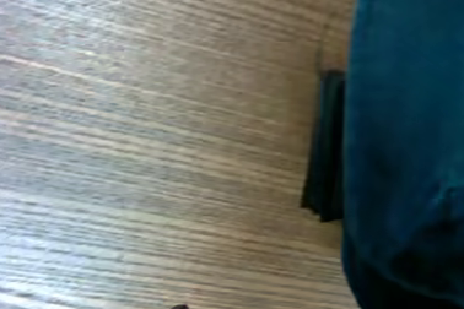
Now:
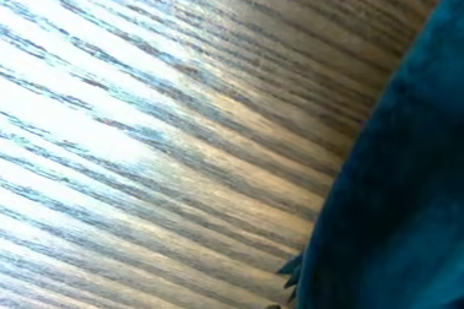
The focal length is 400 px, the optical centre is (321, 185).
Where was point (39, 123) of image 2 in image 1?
out of view
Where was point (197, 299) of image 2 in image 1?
out of view
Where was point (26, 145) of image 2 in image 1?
out of view
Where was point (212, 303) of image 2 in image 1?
out of view
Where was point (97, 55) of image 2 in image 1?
out of view
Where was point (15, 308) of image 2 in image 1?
out of view
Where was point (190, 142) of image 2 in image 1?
out of view
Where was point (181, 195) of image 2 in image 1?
out of view
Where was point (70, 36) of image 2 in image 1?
out of view
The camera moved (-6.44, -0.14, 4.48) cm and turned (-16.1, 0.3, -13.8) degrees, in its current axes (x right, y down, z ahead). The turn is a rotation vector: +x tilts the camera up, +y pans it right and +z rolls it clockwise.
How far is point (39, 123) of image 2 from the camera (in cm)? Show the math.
In image 1: out of view, so can't triangulate
Depth by eye ≈ 7.6 cm
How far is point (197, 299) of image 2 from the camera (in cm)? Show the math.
In image 1: out of view, so can't triangulate
Depth by eye ≈ 10.5 cm
